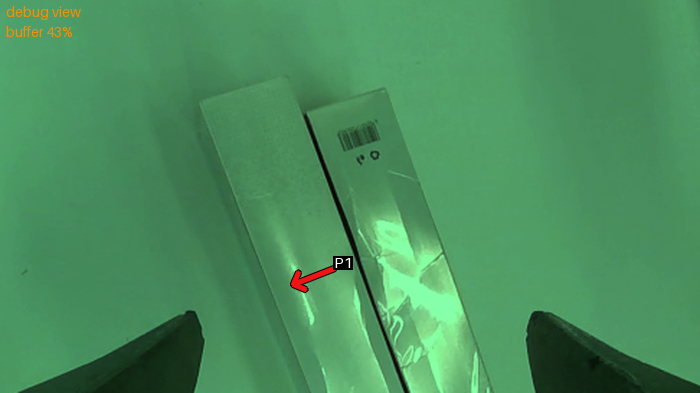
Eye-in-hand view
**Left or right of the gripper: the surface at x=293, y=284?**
left

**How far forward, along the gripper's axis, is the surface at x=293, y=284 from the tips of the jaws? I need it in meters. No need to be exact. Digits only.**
0.06

